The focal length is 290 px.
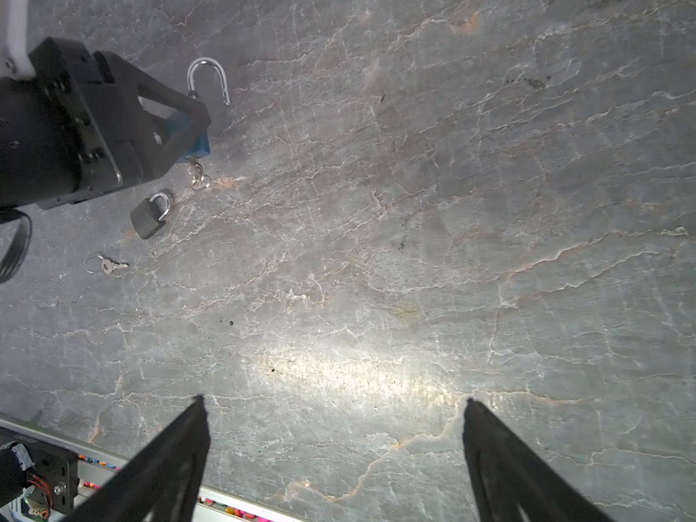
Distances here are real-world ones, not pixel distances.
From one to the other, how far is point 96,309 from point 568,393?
1.565ft

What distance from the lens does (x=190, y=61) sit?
0.944 ft

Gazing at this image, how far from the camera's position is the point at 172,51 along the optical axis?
0.961 feet

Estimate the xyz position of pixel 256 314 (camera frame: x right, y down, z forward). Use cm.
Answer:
(-8.9, 4.8, 28.2)

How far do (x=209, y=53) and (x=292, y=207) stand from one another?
17.4 cm

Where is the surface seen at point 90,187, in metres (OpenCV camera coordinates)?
(-0.150, -0.040, 0.163)

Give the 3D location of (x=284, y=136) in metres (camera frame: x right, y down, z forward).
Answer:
(-0.059, -0.108, 0.264)

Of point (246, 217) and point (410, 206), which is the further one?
point (246, 217)

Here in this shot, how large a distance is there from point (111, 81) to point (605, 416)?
1.210 ft

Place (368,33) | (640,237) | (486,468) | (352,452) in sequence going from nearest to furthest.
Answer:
1. (486,468)
2. (640,237)
3. (368,33)
4. (352,452)

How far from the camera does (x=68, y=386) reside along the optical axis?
36.3 cm

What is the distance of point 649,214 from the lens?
19.9cm

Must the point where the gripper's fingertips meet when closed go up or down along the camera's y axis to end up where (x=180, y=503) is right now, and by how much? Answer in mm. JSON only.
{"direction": "down", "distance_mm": 18}

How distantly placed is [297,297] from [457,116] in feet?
0.633

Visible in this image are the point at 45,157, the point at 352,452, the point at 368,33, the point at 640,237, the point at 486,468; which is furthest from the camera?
the point at 352,452

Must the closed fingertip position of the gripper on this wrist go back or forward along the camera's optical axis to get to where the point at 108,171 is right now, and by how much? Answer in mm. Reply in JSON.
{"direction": "forward", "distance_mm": 57}

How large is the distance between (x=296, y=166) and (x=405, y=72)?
0.115m

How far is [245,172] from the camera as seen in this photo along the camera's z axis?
0.277 m

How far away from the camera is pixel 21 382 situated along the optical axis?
0.391 metres

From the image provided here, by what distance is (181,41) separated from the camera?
0.949ft

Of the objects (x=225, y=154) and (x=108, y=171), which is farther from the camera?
(x=225, y=154)

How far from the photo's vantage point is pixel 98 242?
1.103 feet

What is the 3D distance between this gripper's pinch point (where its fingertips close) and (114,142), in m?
0.169

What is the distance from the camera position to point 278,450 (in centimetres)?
28.4

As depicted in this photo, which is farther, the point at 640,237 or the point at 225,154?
the point at 225,154

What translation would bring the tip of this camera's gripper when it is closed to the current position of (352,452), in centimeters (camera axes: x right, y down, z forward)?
(0.9, 11.0, 16.8)

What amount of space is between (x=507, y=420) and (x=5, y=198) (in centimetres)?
32.9
